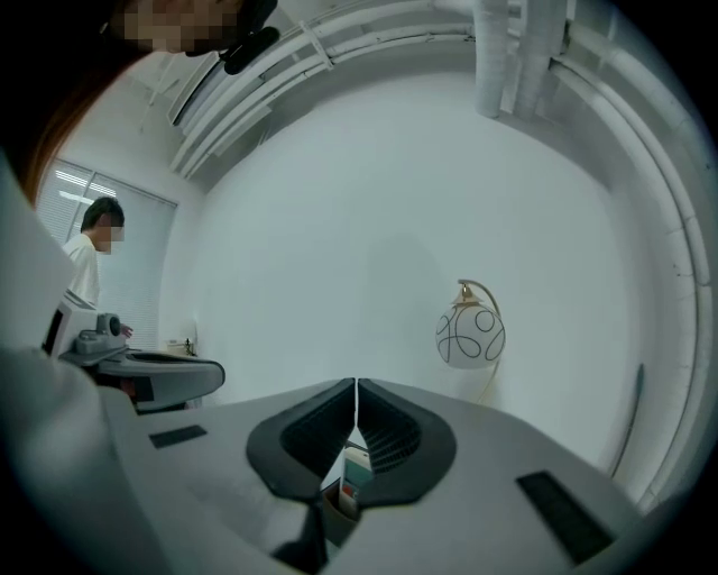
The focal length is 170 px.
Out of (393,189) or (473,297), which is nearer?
(473,297)

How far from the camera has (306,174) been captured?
30.48 inches

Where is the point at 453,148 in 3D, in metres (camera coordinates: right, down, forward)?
(0.380, -0.575, 0.510)

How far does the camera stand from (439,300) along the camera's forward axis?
1.587 ft

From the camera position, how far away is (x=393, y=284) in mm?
542

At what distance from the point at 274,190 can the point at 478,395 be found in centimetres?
134.4

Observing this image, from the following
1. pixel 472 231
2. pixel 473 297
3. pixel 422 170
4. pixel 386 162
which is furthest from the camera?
pixel 386 162

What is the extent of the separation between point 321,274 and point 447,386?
0.582 m

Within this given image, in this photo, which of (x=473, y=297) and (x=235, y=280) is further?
(x=235, y=280)

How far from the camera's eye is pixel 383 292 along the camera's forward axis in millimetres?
552

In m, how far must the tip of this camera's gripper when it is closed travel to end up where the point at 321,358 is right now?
0.551

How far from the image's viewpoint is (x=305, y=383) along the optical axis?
2.017 ft

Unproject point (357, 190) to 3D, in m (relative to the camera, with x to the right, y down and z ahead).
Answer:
(-0.009, -0.420, 0.642)

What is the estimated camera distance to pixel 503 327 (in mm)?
233

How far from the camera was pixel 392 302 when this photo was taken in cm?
53.6

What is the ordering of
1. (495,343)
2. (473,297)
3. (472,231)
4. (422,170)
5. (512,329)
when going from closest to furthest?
(495,343), (473,297), (512,329), (472,231), (422,170)

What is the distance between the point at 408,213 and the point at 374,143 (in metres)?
0.452

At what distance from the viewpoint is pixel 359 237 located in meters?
0.609

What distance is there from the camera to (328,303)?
2.040ft

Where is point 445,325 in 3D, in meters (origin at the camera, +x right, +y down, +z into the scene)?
(0.154, 0.060, 0.280)

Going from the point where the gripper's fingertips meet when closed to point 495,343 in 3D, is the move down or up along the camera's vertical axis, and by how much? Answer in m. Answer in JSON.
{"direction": "down", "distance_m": 0.029}

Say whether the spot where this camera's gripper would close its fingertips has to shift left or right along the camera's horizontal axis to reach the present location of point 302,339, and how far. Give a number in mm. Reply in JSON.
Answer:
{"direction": "left", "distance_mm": 222}

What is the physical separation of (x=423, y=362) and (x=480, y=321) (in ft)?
0.951

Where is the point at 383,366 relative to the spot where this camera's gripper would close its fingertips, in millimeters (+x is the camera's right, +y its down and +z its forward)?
(83, 189, 410)

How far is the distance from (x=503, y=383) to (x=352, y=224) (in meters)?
0.743

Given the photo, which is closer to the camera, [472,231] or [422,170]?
[472,231]

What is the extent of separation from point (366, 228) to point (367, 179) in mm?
238
